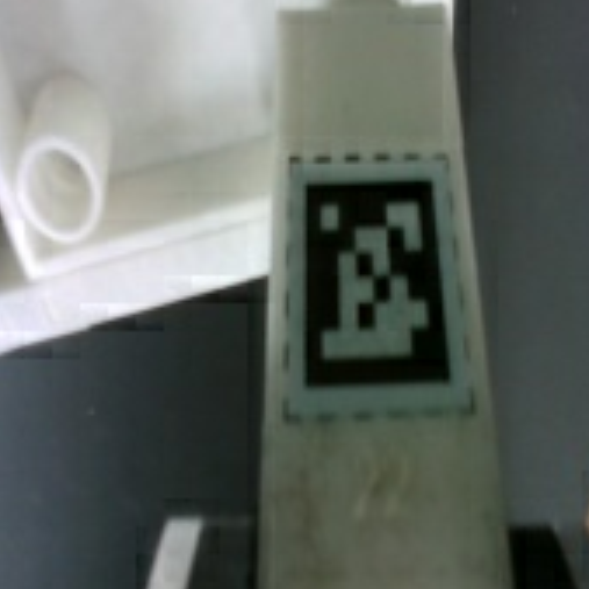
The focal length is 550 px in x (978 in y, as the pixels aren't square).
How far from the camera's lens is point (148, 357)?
32.1 cm

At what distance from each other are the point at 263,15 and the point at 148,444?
0.604 ft

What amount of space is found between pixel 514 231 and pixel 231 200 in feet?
0.520

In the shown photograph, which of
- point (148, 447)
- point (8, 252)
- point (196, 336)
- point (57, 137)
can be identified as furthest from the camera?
point (148, 447)

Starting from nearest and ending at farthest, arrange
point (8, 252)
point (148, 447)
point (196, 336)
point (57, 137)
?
point (57, 137), point (8, 252), point (196, 336), point (148, 447)

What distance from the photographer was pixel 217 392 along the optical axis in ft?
1.108

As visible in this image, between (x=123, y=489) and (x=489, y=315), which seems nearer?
(x=489, y=315)

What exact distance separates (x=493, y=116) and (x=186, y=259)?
0.153 m

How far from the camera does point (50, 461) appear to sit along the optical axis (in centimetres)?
35.3

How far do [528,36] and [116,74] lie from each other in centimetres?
18.6

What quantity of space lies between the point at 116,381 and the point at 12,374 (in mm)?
54

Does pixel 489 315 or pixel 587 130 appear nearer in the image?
pixel 587 130

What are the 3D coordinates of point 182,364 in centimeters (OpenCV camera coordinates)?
(-6.4, 2.3, 32.5)

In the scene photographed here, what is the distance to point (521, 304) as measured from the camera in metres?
0.323

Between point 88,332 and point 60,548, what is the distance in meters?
0.128

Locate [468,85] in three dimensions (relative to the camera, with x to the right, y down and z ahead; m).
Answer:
(0.084, -0.056, 0.258)

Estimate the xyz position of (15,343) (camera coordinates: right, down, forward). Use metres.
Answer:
(-0.129, 0.013, 0.268)

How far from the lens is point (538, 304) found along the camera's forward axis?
0.324 metres

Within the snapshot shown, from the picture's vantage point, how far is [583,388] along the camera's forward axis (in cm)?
36.2

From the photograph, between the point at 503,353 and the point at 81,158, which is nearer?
the point at 81,158

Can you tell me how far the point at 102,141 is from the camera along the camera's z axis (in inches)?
9.52

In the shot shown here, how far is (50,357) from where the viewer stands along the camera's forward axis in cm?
31.6

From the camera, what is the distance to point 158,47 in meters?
0.241
